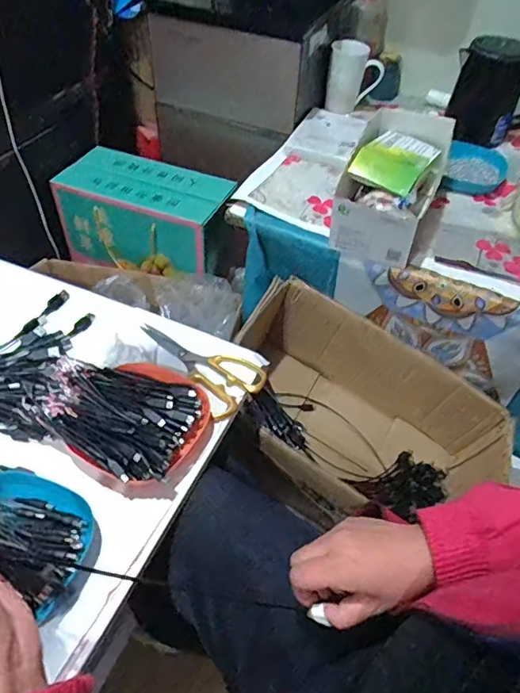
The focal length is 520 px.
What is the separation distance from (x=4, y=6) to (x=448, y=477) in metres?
1.070

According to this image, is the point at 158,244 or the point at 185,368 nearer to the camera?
the point at 185,368

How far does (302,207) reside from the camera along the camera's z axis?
2.750 ft

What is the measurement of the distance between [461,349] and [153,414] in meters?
0.518

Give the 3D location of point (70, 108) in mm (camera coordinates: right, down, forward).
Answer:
(-352, -442, 968)

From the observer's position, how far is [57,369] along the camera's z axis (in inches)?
22.58

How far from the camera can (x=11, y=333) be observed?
65.7 centimetres

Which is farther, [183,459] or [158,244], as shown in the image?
[158,244]

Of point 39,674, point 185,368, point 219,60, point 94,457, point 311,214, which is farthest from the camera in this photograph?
point 219,60

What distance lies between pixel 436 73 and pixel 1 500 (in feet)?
3.387

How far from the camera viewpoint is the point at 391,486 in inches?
33.85

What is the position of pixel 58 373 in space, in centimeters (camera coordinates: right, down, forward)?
(-22.1, 3.0, 57.0)

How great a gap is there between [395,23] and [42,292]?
2.733ft

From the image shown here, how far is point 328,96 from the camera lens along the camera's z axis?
1.050 metres

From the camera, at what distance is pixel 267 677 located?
1.599ft

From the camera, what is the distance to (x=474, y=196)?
89.2 cm

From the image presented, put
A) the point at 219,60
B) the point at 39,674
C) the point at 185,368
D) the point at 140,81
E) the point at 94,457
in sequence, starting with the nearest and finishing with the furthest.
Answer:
1. the point at 39,674
2. the point at 94,457
3. the point at 185,368
4. the point at 219,60
5. the point at 140,81

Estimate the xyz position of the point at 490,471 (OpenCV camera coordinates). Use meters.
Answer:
(0.346, 0.188, 0.785)

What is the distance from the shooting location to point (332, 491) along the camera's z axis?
706 millimetres

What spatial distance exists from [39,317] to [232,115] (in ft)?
1.847

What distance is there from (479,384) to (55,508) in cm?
67.1

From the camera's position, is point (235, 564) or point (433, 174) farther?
point (433, 174)

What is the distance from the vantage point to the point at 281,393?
0.926 m
